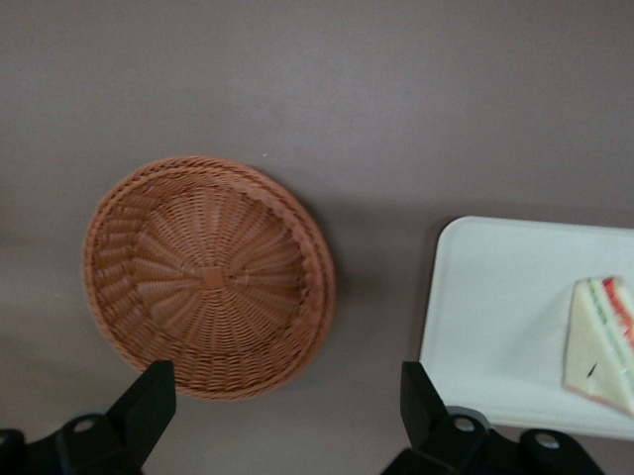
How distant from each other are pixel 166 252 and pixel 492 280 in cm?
39.8

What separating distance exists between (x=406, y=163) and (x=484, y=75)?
12.1 cm

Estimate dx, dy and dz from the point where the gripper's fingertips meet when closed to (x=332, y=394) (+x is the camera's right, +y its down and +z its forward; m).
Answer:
(0.029, 0.151, 0.350)

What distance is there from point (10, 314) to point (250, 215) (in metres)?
0.38

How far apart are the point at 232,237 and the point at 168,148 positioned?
5.06 inches

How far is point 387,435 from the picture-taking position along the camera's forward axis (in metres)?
0.52

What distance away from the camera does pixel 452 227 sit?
17.49 inches

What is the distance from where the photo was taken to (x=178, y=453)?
559 mm

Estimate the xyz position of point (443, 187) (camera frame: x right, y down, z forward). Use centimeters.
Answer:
(14.1, -6.3, 43.8)

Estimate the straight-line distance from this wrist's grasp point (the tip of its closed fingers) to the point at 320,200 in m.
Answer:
0.31

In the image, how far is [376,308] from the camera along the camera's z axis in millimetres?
480

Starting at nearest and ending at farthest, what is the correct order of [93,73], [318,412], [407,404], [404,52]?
[407,404] < [404,52] < [93,73] < [318,412]

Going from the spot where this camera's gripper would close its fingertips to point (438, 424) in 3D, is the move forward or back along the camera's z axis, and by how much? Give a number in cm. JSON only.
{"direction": "back", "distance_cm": 5.8}

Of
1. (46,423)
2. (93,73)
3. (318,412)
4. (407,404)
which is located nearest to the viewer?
(407,404)

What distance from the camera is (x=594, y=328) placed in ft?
1.42

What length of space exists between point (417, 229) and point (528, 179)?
133 millimetres

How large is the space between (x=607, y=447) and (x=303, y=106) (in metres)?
0.58

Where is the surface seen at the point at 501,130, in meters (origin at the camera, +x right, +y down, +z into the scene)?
(0.199, -0.123, 0.419)

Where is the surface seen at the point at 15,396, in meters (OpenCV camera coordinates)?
(-0.443, 0.224, 0.558)

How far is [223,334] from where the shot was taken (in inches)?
19.41

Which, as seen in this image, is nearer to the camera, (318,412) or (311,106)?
(311,106)

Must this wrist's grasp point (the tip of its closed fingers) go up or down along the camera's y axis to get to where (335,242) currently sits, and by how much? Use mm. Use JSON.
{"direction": "up", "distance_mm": 52}

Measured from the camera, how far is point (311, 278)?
0.45 metres

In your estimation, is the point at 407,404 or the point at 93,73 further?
the point at 93,73

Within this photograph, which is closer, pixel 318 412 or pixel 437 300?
pixel 437 300

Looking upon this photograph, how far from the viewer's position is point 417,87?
415mm

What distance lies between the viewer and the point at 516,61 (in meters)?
0.40
